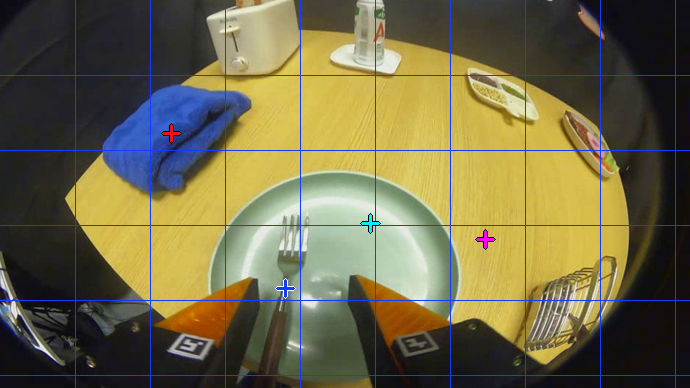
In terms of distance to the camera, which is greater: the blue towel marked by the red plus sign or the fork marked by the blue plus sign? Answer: the blue towel
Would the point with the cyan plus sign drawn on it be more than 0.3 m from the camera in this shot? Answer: nope
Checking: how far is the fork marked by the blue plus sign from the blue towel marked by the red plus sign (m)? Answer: roughly 0.217 m
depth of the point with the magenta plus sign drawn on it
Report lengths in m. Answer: roughly 0.216 m
